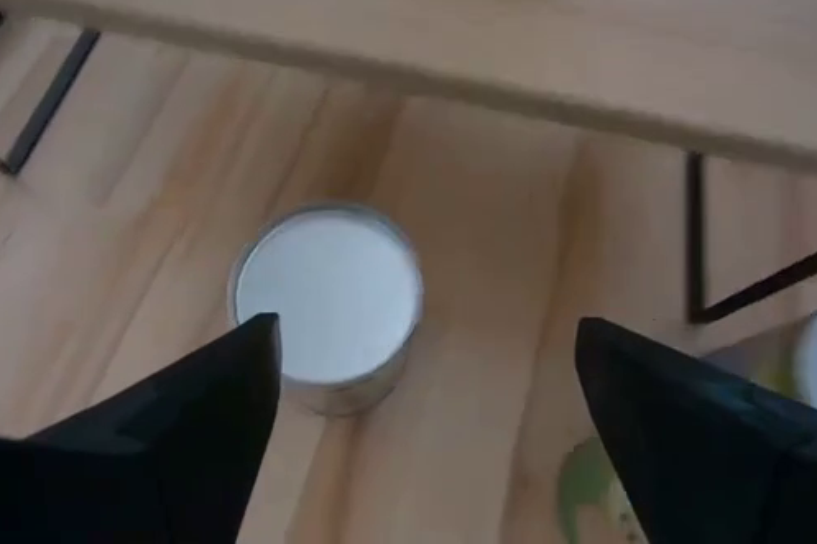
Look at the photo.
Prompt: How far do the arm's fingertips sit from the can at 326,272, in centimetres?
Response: 9.2 centimetres from the fingertips.

